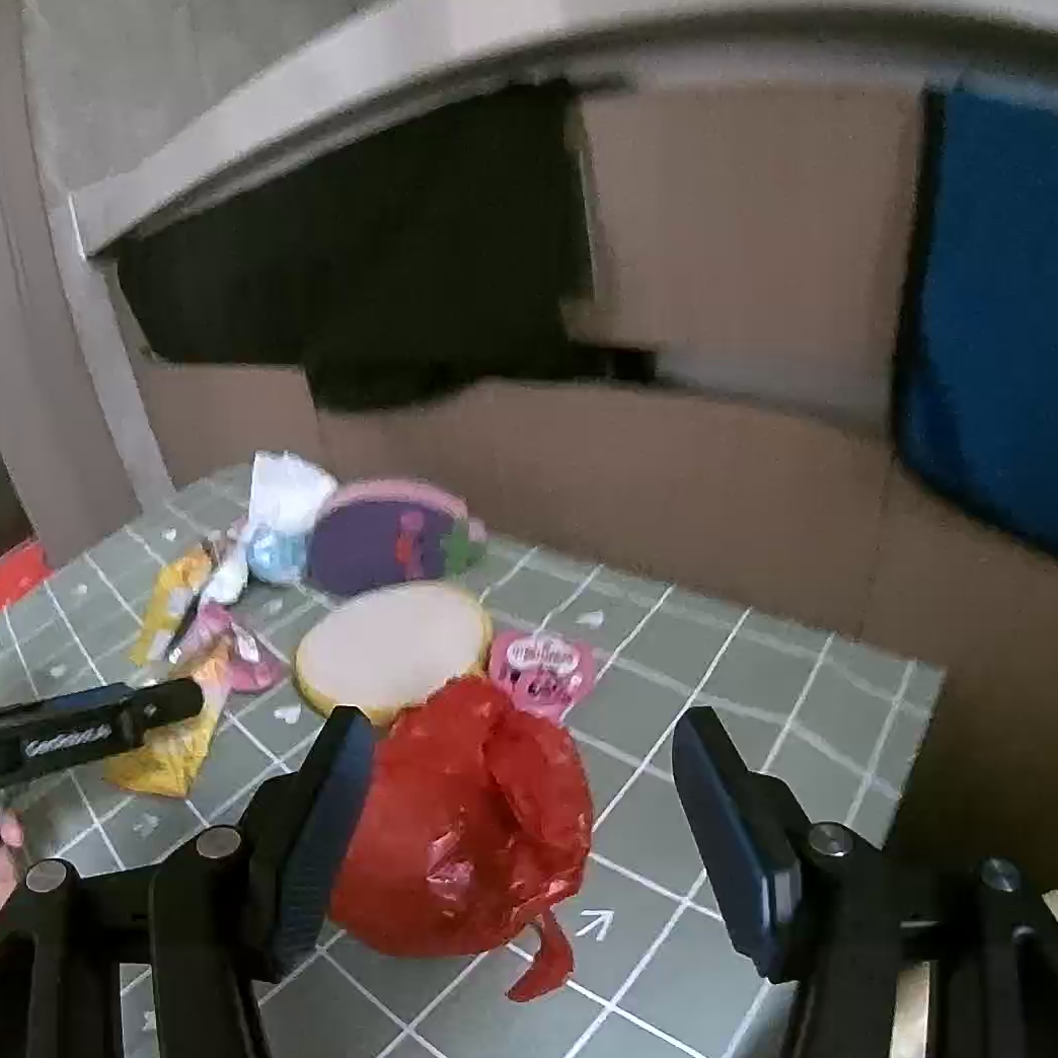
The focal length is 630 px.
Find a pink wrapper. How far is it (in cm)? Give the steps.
Location: (541, 669)
Edges: (488, 655), (591, 690)
Span in pixels = sqrt((591 - 488)^2 + (690 - 655)^2) = 109 px
Real span: about 5.1 cm
Distance from the camera = focal length * real span / span in pixels = 630 * 5.1 / 109 = 29.5 cm
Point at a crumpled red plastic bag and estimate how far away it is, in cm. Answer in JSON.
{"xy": [470, 831], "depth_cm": 18.3}
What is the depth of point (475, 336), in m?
0.337
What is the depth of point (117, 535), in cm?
50.2
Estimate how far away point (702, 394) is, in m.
0.296
